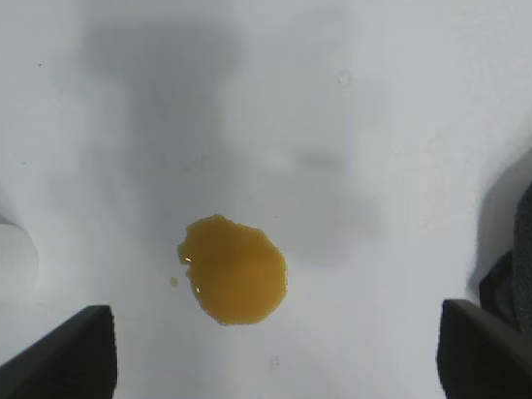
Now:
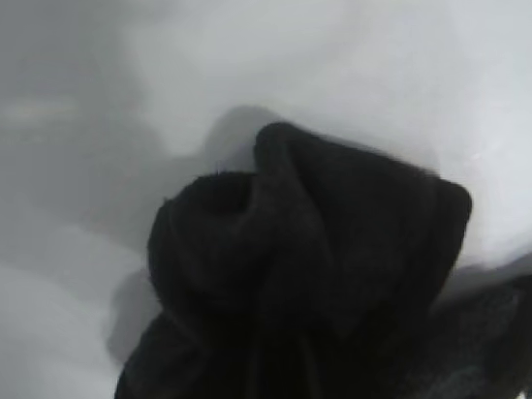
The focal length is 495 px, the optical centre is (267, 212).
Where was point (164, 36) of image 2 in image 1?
[499, 118]
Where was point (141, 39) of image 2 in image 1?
[485, 119]
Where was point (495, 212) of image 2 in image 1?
out of view
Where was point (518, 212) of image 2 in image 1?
out of view
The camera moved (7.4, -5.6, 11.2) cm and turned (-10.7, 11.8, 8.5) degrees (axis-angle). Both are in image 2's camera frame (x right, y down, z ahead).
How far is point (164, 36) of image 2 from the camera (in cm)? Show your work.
In image 1: (499, 118)
Lens distortion: small
Without the rotation = (499, 118) rotated by (10.7, -11.8, -8.5) degrees = (371, 2)
Shift in x = 371 - 164 = 207 px
Pixels from centre = 371 - 267 = 104 px
Depth = (focal length * move right - pixels from centre * move ahead) / shift = (495 * 7.4 - 104 * 11.2) / 207 = (3663 - 1164.8) / 207 = 2498.2 / 207 = 12.1 cm
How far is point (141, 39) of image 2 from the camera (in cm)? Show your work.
In image 1: (485, 119)
Lens distortion: small
Without the rotation = (485, 119) rotated by (10.7, -11.8, -8.5) degrees = (358, 4)
Shift in x = 358 - 141 = 217 px
Pixels from centre = 358 - 267 = 91 px
Depth = (focal length * move right - pixels from centre * move ahead) / shift = (495 * 7.4 - 91 * 11.2) / 217 = (3663 - 1019.2) / 217 = 2643.8 / 217 = 12.2 cm
